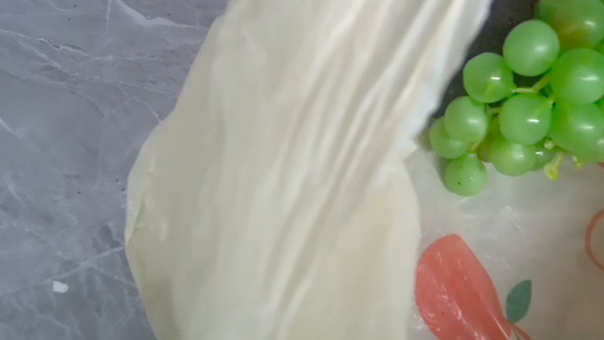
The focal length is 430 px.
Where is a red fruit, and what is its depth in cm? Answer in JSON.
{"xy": [456, 292], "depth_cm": 18.2}
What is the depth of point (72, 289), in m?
0.164
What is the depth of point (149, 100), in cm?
20.4
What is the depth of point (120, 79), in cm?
20.7
